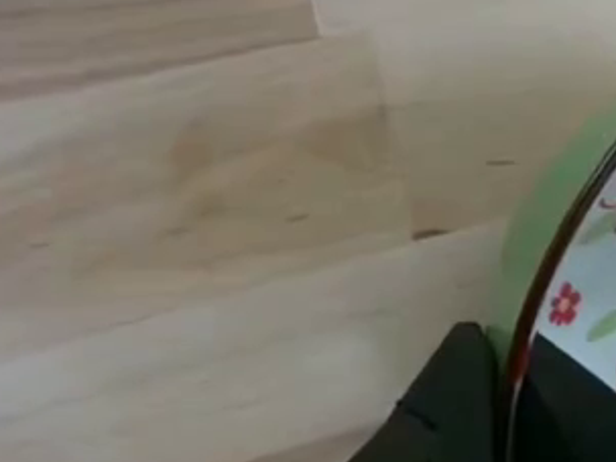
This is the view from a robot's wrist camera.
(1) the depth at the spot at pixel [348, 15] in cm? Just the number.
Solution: 13.3
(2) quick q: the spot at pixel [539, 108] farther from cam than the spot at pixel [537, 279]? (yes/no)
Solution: yes
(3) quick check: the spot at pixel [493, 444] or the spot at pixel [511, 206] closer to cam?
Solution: spot at pixel [493, 444]
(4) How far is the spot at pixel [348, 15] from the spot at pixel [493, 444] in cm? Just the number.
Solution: 9.4
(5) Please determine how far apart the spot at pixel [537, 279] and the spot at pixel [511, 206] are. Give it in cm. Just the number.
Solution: 6.2
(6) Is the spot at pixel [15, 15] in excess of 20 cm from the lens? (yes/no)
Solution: no
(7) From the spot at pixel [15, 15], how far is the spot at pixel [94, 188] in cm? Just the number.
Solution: 3.3
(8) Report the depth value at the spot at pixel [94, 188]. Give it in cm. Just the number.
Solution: 13.6
